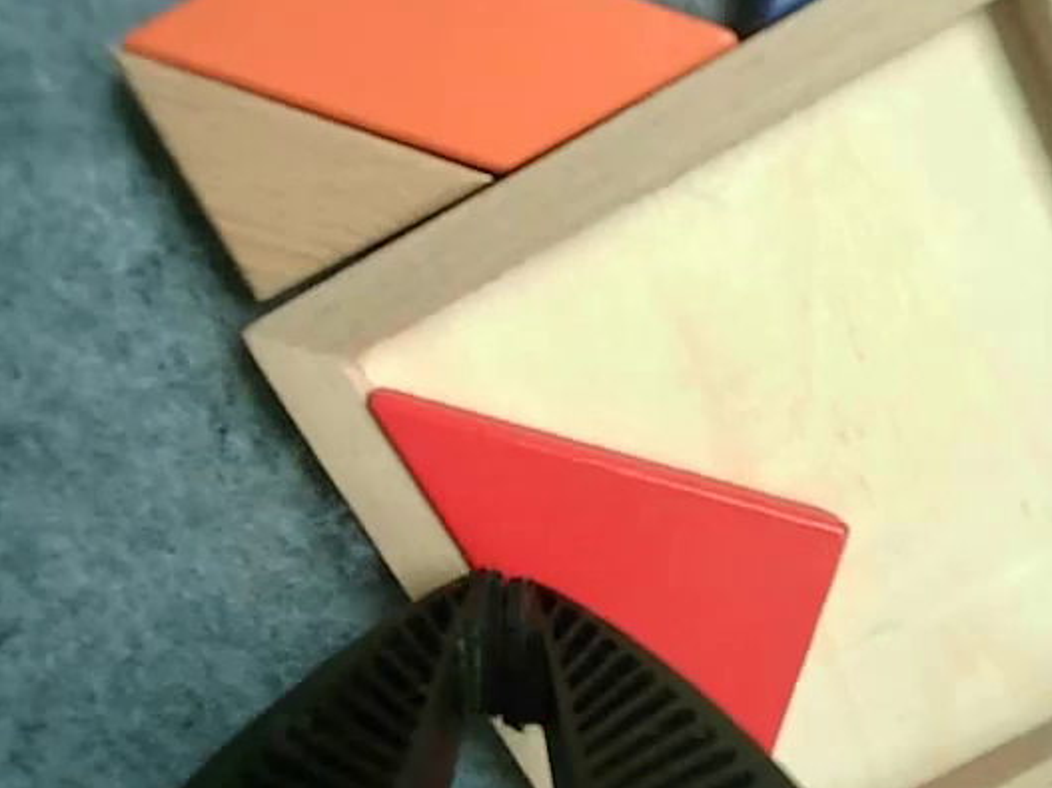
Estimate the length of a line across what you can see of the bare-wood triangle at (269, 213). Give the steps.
Physical span ~ 2.3 cm
Opposite edges: (245, 282), (306, 111)
Span in pixels = sqrt((306 - 245)**2 + (282 - 111)**2) = 182 px
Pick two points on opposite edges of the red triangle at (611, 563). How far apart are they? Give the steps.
Physical span ~ 6.0 cm
Opposite edges: (430, 499), (811, 635)
Span in pixels = sqrt((811 - 430)**2 + (635 - 499)**2) = 405 px
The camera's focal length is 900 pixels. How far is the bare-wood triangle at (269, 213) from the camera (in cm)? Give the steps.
Depth = focal length * physical span / span in pixels = 900 * 2.3 / 182 = 11.4 cm
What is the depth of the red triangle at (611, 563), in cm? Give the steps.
Depth = focal length * physical span / span in pixels = 900 * 6.0 / 405 = 13.3 cm
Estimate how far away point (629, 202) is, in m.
0.12
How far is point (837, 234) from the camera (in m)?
0.13
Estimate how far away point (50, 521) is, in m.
0.13
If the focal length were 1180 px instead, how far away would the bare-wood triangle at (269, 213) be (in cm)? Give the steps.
Depth = focal length * physical span / span in pixels = 1180 * 2.3 / 182 = 14.9 cm
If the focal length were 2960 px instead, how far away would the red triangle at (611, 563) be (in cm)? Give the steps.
Depth = focal length * physical span / span in pixels = 2960 * 6.0 / 405 = 43.9 cm
